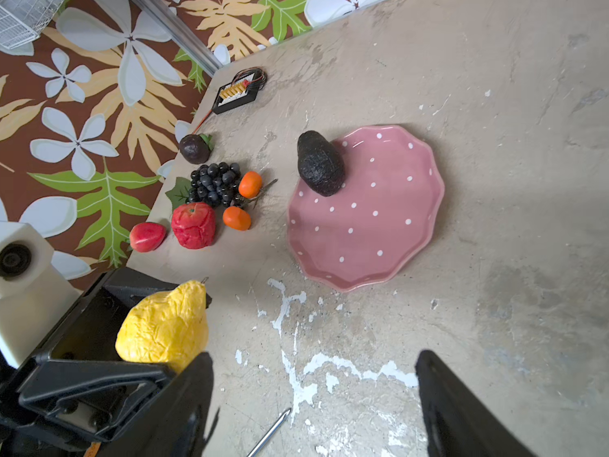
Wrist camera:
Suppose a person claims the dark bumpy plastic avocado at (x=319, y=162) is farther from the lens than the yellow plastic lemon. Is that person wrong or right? Right
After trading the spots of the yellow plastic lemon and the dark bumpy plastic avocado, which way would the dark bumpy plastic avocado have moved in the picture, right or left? Left
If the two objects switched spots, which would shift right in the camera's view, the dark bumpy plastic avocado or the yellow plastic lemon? The yellow plastic lemon
